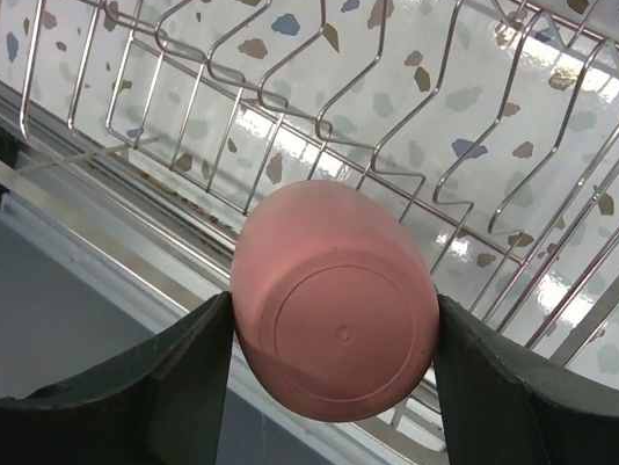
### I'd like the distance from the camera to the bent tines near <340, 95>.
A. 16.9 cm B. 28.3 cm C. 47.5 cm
B.

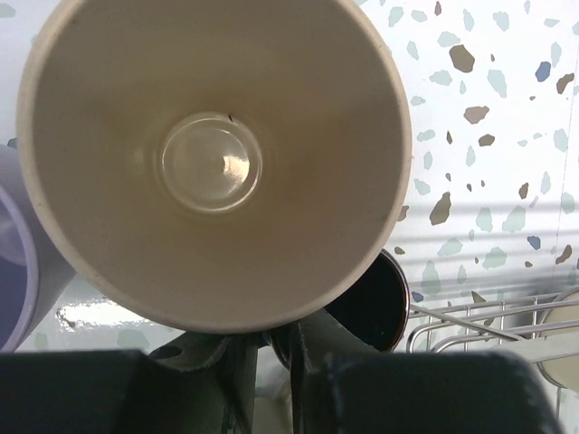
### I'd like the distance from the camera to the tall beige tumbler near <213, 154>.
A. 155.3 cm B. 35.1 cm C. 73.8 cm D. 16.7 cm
D.

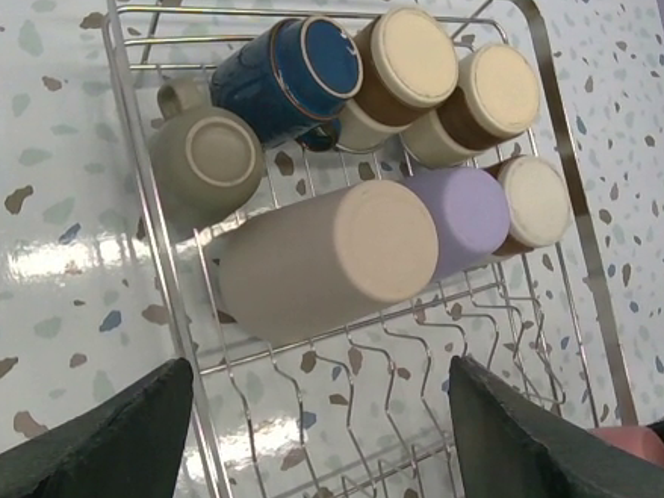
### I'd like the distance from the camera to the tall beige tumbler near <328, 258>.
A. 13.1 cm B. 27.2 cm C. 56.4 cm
B.

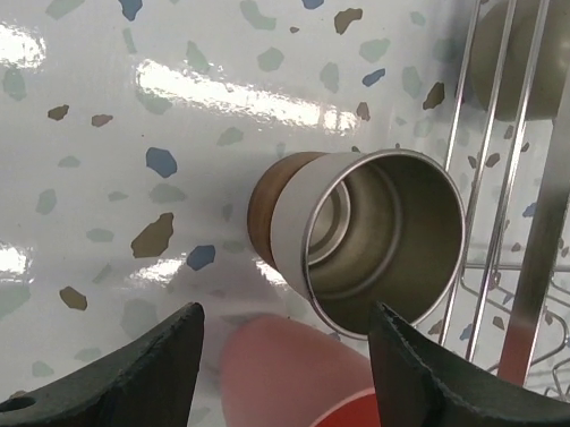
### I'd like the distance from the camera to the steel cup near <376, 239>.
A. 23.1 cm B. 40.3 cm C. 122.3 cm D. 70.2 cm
A.

